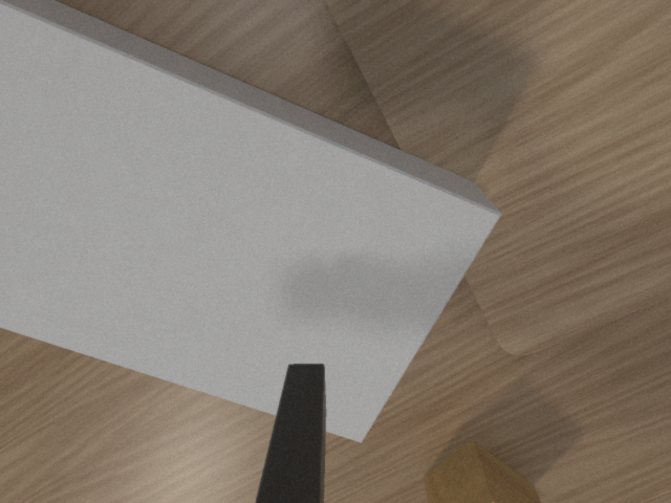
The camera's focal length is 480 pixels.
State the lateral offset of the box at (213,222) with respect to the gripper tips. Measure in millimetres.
Should be 78 millimetres left.

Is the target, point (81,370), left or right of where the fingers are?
Left, judging by the image.

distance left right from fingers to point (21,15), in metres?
It comes to 0.122 metres left.

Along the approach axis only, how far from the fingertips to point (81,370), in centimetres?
About 10.1 centimetres, forward only.

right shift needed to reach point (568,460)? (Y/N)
Y

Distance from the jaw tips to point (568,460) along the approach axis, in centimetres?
Still 10.0 centimetres.

